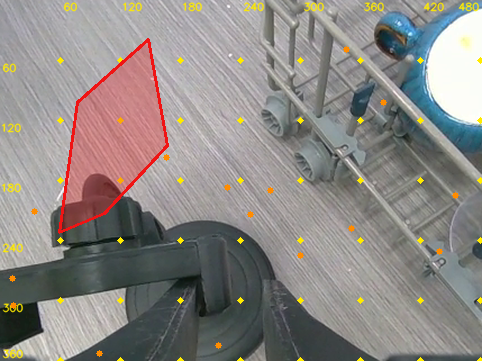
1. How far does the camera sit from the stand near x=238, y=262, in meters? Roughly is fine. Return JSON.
{"estimate_m": 0.31}
